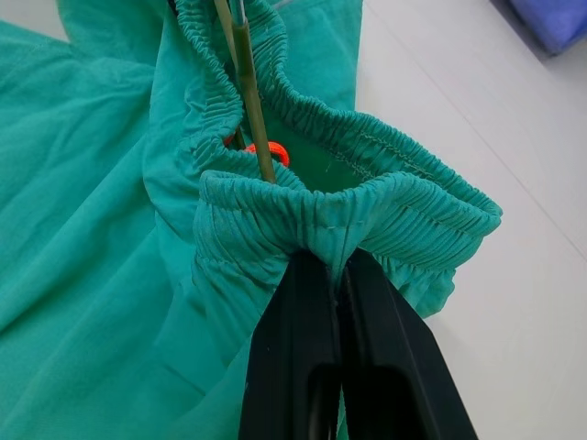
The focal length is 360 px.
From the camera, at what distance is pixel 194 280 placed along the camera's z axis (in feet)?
0.404

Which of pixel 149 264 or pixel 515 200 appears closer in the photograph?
pixel 149 264

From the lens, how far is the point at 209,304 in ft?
0.388

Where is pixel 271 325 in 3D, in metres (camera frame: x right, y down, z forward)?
(-0.004, 0.019, 0.067)

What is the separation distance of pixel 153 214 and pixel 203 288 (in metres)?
0.068

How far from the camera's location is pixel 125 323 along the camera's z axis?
148 mm

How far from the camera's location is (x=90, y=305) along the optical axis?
146 millimetres

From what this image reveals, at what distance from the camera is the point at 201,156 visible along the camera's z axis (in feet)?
0.466

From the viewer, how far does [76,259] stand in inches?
6.05

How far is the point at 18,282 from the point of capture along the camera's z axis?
0.476 ft

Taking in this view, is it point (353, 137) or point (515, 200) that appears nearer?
point (353, 137)

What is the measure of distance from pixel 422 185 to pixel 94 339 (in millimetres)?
133

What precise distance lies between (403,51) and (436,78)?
3.8 centimetres

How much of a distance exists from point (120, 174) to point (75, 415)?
0.331ft

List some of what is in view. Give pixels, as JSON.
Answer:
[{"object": "thin olive wire hanger", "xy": [252, 101]}]

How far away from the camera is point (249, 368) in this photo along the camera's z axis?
6.3 cm

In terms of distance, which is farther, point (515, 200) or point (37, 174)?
point (515, 200)

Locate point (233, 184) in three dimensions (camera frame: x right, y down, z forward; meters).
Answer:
(-0.014, -0.008, 0.087)
